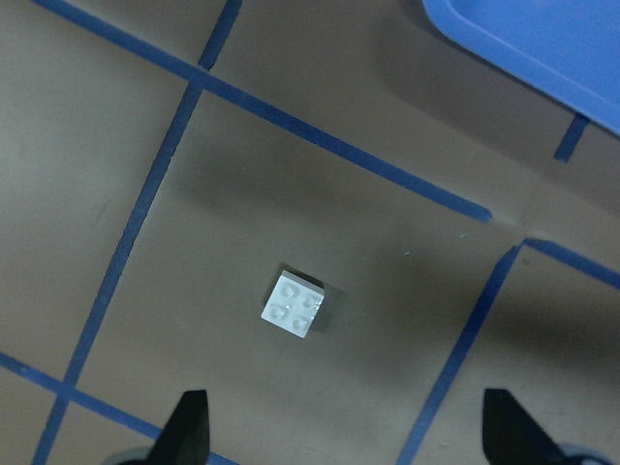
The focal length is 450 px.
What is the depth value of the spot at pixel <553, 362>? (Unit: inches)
Somewhere near 12 inches.
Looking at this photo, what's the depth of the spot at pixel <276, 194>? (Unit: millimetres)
It's about 304 millimetres away.
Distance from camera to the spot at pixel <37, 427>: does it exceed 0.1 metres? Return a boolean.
true
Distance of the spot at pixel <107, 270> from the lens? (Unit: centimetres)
31 centimetres or so.
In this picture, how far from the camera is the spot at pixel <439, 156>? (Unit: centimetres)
I'd estimate 30 centimetres.
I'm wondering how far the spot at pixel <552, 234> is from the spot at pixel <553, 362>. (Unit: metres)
Somewhere around 0.09 metres.
